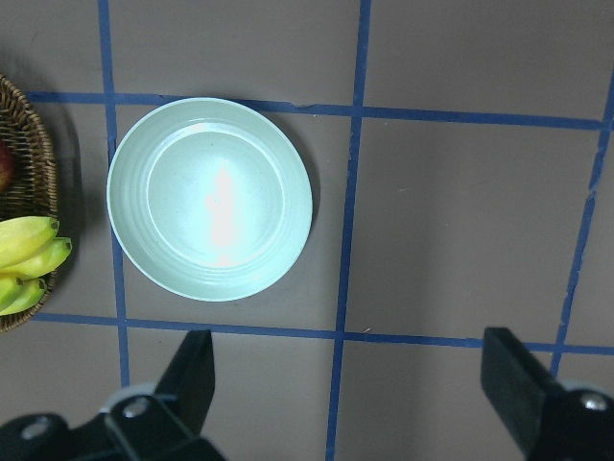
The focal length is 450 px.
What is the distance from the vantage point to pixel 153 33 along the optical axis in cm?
41.4

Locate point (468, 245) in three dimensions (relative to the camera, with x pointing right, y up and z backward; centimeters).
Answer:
(15.7, -1.7, -45.9)

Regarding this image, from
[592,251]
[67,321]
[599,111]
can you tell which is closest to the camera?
[599,111]

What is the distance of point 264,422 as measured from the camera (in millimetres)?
518

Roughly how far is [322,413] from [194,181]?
0.296 m

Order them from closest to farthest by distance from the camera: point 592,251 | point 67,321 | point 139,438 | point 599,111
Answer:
point 139,438, point 599,111, point 592,251, point 67,321

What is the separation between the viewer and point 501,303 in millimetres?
475

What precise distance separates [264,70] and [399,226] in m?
0.200

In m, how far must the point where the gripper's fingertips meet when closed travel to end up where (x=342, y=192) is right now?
0.299

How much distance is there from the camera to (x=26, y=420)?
9.3 cm

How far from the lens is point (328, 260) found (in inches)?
18.37

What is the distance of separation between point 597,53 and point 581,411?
0.428 meters

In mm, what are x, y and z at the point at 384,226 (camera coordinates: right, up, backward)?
(71, 3, -456)

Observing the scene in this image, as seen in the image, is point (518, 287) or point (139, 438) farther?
point (518, 287)

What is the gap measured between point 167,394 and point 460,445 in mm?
507

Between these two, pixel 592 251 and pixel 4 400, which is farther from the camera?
pixel 4 400

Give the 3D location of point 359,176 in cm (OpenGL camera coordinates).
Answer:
(4.4, 5.2, -44.4)

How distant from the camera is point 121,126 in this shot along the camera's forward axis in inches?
17.14

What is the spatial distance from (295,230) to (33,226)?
226 mm

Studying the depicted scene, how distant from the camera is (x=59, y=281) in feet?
1.567

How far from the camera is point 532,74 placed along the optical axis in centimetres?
41.8

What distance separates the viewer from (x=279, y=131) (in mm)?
408

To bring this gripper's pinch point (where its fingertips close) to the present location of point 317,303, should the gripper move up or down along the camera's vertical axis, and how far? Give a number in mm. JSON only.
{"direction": "down", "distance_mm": 40}

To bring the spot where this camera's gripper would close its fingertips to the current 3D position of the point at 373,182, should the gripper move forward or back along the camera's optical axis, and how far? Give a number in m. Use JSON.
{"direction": "forward", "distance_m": 0.286}

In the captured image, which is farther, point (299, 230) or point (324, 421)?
point (324, 421)

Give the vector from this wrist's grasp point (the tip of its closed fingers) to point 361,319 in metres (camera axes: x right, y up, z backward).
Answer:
(0.039, -0.059, -0.324)

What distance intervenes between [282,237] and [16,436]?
14.19 inches
